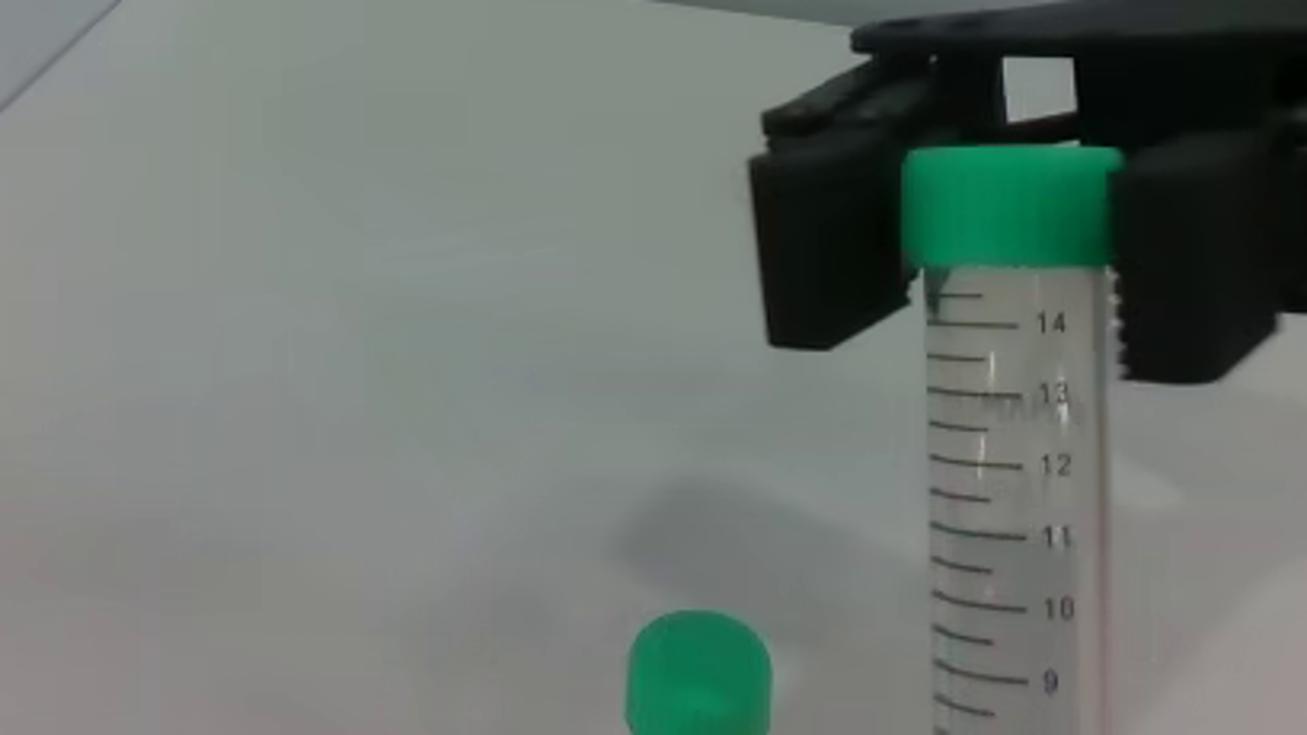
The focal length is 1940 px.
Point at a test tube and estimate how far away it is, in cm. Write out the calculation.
Location: (701, 672)
Edge pixels: (627, 704), (768, 704)
Size in the image = 768 - 627 = 141 px
True size: about 2.0 cm
Depth = focal length * true size / size in the image = 1940 * 2.0 / 141 = 27.5 cm
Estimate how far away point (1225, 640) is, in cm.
46.6
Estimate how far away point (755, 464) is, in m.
0.513
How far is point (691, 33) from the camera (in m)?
0.759
